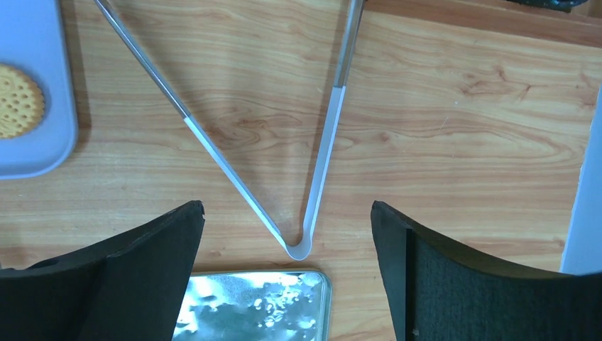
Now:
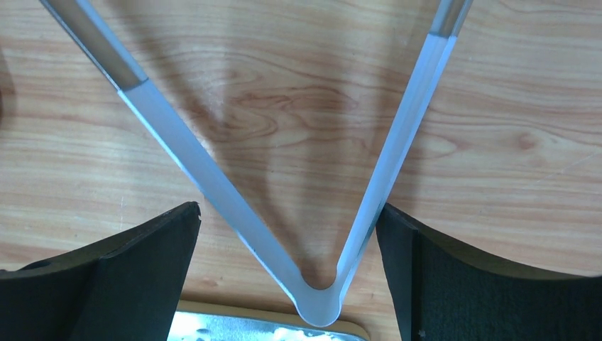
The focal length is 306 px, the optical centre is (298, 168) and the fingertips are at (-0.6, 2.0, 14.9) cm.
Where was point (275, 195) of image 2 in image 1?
[260, 180]
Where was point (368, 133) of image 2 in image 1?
[308, 138]
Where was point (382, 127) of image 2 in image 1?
[315, 134]
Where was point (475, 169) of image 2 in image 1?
[365, 154]
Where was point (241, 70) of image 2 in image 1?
[239, 107]
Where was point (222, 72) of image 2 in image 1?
[228, 108]
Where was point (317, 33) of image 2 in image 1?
[278, 87]
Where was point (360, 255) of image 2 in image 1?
[316, 216]
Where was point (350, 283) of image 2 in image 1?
[312, 237]
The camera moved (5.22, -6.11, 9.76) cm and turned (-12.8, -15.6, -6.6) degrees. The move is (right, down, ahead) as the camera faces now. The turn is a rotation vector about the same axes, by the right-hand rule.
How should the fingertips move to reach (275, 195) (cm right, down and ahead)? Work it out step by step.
Match in image 1: (260, 180)
Lens distortion: small
With the camera's turn undone = (260, 180) rotated by (12.8, 15.6, 6.6) degrees = (347, 111)
Parallax in y = 111 − 195 = -84 px
Pixels from centre = 111 − 168 = -57 px
Depth = (focal length × move down − pixels from centre × move ahead) ÷ parallax = (306 × (-6.11) − (-57) × 9.76) ÷ (-84) = (-1869.66 − (-556.32)) ÷ (-84) = -1313.34 ÷ (-84) = 15.6 cm
Right of the camera = (x − centre x) × depth ÷ focal length = (275 − 298) × 15.6 ÷ 306 = -1.2 cm
Down from the camera = (y − centre y) × depth ÷ focal length = (195 − 168) × 15.6 ÷ 306 = 1.4 cm
Offset = (right, down, depth) − fingertips = (-1.2, 1.4, 15.6) − (-0.6, 2.0, 14.9) = (-0.6, -0.6, 0.7) cm
Is that point where the fingertips would close? maybe
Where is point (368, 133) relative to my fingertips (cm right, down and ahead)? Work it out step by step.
Match in image 1: (308, 138)
Lens distortion: small
With the camera's turn undone = (308, 138) rotated by (12.8, 15.6, 6.6) degrees = (405, 69)
Parallax in y = 69 − 133 = -64 px
Pixels from centre = 69 − 168 = -99 px
Depth = (focal length × move down − pixels from centre × move ahead) ÷ parallax = (306 × (-6.11) − (-99) × 9.76) ÷ (-64) = (-1869.66 − (-966.24)) ÷ (-64) = -903.42 ÷ (-64) = 14.1 cm
Right of the camera = (x − centre x) × depth ÷ focal length = (368 − 298) × 14.1 ÷ 306 = 3.2 cm
Down from the camera = (y − centre y) × depth ÷ focal length = (133 − 168) × 14.1 ÷ 306 = -1.6 cm
Offset = (right, down, depth) − fingertips = (3.2, -1.6, 14.1) − (-0.6, 2.0, 14.9) = (3.8, -3.6, -0.8) cm
Is that point where the fingertips would close? no
